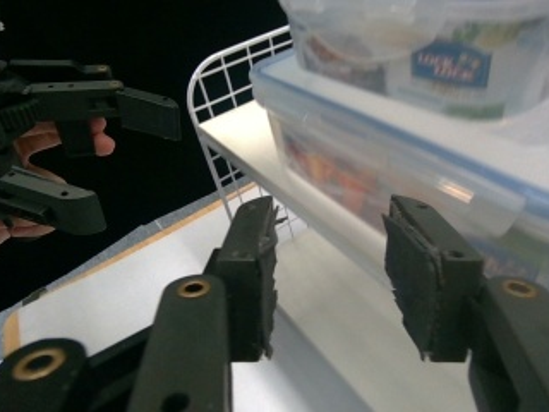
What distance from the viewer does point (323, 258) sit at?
0.434 meters

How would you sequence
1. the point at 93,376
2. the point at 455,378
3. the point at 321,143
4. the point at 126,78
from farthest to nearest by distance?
the point at 126,78, the point at 455,378, the point at 321,143, the point at 93,376

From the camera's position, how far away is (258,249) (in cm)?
7.9

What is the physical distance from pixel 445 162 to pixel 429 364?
0.856 ft

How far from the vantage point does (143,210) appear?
4.037 feet

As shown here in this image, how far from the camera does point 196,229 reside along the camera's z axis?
546 mm

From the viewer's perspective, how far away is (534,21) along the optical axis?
9.3 centimetres

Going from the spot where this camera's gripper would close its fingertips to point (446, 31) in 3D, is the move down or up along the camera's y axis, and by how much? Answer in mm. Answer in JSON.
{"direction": "up", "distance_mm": 57}

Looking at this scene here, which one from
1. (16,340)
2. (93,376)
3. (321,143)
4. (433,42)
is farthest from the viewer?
(16,340)

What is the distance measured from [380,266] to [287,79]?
0.343 ft

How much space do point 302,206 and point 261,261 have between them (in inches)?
5.83

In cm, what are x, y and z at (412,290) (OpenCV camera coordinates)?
(3.2, 2.0, 8.4)

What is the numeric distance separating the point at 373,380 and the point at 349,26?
29.0cm

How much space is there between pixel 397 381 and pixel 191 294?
0.991 feet

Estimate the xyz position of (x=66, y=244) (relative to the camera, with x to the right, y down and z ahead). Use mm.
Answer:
(-667, 124, 1241)

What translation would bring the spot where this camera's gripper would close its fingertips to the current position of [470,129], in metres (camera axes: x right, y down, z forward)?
(0.051, -0.033, 0.012)

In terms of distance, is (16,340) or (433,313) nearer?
(433,313)

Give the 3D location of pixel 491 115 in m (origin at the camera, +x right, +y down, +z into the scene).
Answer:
(0.070, -0.029, 0.116)

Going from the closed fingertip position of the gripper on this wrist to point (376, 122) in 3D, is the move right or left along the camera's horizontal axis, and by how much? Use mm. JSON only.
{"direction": "right", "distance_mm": 23}

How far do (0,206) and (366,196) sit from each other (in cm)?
16.2

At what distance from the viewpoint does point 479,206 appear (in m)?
0.113

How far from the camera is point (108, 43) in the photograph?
95.2 cm

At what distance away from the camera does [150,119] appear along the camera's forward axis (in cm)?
23.0

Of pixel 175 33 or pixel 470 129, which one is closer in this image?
pixel 470 129

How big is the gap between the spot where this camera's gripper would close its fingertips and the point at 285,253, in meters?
0.347

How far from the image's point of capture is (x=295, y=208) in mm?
231
